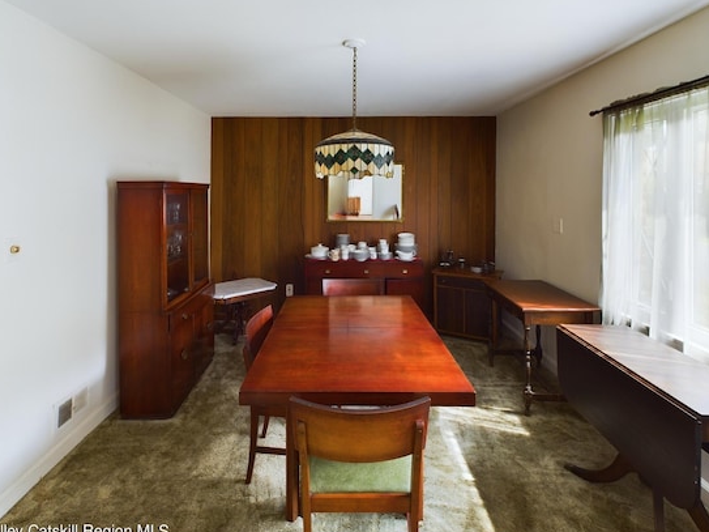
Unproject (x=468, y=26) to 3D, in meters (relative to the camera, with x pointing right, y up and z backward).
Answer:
(0.62, 1.30, -2.47)

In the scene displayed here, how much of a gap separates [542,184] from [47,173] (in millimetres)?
3644

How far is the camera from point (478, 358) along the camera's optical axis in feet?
13.1

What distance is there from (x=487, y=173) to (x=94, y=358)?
4.21 m

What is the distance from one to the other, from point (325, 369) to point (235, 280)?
11.2 feet

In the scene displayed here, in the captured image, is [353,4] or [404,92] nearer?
[353,4]

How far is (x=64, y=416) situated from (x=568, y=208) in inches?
144

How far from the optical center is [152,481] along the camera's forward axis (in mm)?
2157

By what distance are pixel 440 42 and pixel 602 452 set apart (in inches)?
99.1

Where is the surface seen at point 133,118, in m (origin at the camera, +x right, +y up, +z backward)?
(-1.61, 1.07, -3.19)

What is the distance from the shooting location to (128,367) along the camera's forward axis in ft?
9.14

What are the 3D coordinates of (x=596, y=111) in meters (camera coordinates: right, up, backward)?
(1.56, 1.00, -2.96)

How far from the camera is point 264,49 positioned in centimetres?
277

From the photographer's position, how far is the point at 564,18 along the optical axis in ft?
7.78

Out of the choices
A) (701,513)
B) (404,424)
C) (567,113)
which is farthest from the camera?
(567,113)

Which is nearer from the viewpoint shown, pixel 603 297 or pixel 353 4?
pixel 353 4

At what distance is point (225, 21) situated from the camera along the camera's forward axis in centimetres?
234

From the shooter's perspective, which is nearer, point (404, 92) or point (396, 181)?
point (404, 92)

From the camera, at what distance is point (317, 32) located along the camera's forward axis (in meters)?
2.51

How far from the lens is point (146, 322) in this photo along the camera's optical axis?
279 cm

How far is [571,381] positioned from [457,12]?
1.98 m

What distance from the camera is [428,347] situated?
80.8 inches

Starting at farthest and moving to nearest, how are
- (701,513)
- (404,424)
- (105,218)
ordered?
(105,218) > (701,513) > (404,424)
